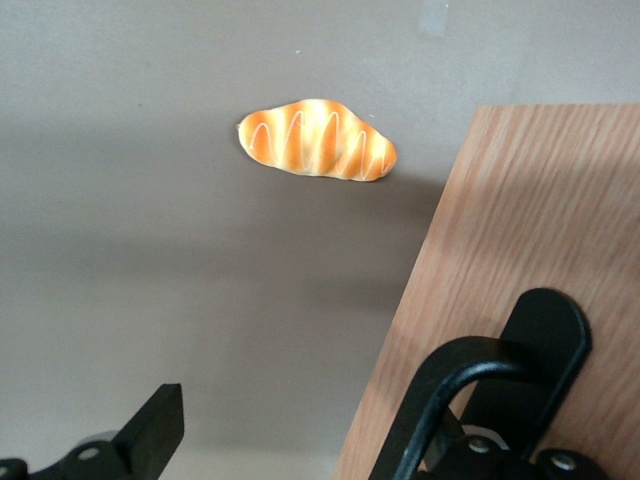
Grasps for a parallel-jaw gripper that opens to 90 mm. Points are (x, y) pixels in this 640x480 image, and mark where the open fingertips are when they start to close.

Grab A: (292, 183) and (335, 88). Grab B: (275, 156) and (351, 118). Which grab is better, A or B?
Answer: A

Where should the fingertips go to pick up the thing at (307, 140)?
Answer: [[312, 185], [326, 86]]

